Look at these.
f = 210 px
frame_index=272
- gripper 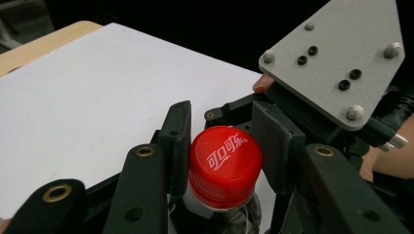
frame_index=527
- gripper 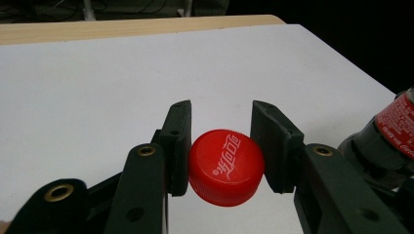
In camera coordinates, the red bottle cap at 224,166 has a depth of 3.2 in.
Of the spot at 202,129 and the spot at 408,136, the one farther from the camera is the spot at 202,129.
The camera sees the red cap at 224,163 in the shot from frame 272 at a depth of 3.6 in.
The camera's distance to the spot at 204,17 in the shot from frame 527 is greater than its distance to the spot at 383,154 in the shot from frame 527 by 13.1 in.
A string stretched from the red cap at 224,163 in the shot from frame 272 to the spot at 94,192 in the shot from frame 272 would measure 2.0 in.
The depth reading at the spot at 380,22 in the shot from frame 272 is 4.8 in.
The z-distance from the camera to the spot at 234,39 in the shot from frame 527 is 18.4 in.
